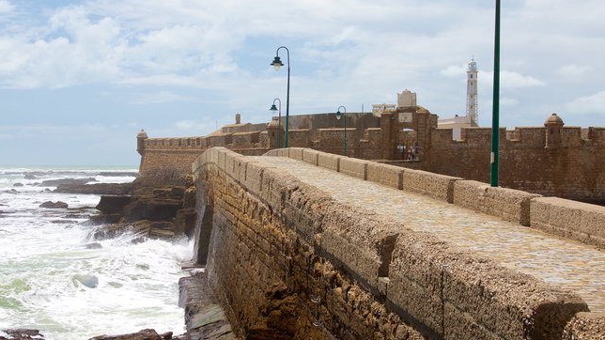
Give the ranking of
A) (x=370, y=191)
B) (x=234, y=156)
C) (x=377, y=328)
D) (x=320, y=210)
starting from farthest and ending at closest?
(x=234, y=156) > (x=370, y=191) > (x=320, y=210) > (x=377, y=328)

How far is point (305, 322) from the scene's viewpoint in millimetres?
7269

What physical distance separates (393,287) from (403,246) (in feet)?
0.89

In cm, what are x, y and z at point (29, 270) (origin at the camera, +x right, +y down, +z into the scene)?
(-765, 281, 2112)

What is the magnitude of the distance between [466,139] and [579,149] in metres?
3.77

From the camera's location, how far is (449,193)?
10.8m

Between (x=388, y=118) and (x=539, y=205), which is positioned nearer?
(x=539, y=205)

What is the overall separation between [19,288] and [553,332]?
55.3ft

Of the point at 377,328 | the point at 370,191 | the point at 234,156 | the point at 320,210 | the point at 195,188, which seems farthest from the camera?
the point at 195,188

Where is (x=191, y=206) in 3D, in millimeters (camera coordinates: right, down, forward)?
(-4009, 1304, 27633)

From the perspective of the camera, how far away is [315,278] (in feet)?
23.4

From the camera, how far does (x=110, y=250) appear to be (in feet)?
84.3

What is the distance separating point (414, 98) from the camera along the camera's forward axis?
41467 millimetres

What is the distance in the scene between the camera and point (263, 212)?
35.0 feet

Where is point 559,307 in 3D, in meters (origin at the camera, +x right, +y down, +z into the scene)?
(1.07, 0.58, 3.34)

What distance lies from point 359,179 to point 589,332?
11.3 m

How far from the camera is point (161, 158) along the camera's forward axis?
4740 cm

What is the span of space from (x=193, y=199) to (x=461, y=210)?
738 inches

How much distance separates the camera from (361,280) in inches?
225

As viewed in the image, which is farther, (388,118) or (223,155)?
(388,118)

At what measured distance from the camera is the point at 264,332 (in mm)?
7600

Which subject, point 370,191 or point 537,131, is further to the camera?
point 537,131

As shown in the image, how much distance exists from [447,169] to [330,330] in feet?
75.3
